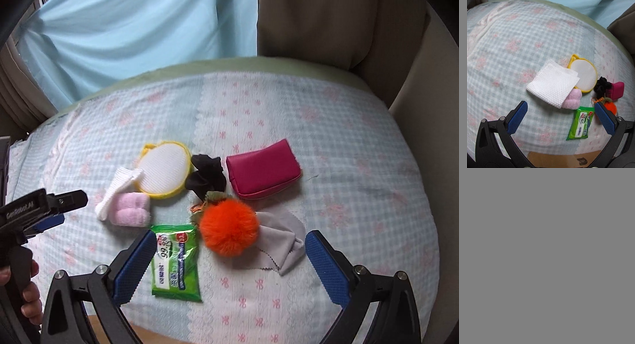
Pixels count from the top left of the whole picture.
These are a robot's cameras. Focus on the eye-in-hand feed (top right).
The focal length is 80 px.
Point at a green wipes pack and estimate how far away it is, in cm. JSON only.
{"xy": [580, 126], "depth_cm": 19.0}
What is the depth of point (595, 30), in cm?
31.9
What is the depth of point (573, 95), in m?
0.174
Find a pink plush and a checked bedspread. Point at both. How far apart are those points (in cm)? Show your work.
Pink plush: at (572, 100), depth ≈ 17.3 cm
Checked bedspread: at (509, 51), depth ≈ 17.8 cm
Difference across the image ≈ 20.7 cm
Depth difference = 17.8 - 17.3 = 0.5 cm
Distance = sqrt(difference across the image^2 + depth difference^2) = sqrt(20.7^2 + 0.5^2) = 20.7 cm
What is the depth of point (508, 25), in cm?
18.4
